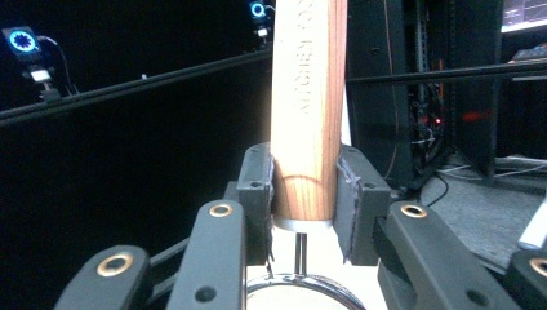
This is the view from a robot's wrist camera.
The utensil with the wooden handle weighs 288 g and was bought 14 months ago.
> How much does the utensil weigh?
The utensil weighs 288 g.
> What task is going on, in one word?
Grasping
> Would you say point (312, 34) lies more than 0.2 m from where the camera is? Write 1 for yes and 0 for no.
0
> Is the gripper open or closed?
The gripper is closed on a wooden handle.
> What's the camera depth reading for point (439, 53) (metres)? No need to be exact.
1.70 m
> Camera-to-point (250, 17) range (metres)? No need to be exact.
1.33 m
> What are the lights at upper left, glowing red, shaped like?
Rings, but they glow blue, not red.
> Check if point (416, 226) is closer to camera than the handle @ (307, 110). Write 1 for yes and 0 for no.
1
